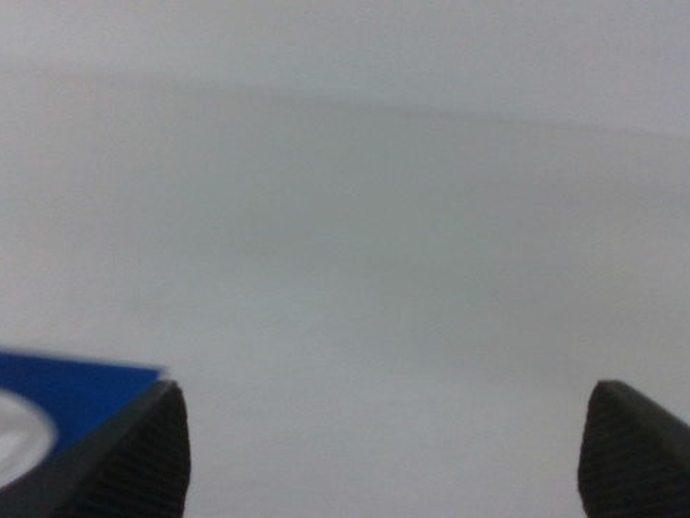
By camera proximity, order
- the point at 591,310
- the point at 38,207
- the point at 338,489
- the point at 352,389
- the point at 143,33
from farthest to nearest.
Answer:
the point at 143,33
the point at 38,207
the point at 591,310
the point at 352,389
the point at 338,489

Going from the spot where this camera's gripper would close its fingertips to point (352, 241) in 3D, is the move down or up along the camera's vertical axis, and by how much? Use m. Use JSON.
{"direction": "up", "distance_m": 0.044}

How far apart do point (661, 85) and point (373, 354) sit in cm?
33.9

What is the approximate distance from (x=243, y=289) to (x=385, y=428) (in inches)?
5.44

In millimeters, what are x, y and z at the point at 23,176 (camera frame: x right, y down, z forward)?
(-258, -66, 526)

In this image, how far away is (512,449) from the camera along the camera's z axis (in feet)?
1.207

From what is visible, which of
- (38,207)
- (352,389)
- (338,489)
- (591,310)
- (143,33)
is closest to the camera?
(338,489)

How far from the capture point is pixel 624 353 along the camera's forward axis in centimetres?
41.3

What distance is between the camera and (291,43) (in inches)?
21.77

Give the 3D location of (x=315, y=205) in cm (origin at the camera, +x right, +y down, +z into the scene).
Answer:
(-2.3, -4.2, 50.5)

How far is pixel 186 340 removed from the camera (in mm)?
414

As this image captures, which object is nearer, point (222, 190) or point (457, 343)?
point (457, 343)

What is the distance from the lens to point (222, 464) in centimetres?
36.0

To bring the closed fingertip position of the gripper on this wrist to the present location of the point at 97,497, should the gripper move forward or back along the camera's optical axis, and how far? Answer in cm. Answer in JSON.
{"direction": "back", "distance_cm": 3.8}

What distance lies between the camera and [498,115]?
0.577 metres

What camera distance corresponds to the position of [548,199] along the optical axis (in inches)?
20.12

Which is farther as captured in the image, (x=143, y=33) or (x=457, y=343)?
(x=143, y=33)

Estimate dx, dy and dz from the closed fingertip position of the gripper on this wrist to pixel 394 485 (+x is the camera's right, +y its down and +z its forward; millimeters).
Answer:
(19, 92, 235)

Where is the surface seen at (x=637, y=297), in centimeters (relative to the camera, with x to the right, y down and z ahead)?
(19.9, 2.6, 44.4)

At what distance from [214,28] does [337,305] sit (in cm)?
28.1

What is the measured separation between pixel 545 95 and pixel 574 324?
22.3 cm

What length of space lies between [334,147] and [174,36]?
6.72 inches

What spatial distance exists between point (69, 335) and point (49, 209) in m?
0.127

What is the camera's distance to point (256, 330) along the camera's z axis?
42.1 centimetres

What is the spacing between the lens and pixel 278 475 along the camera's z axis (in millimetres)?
357

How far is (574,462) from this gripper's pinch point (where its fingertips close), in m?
0.285

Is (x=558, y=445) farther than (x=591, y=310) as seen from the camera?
No
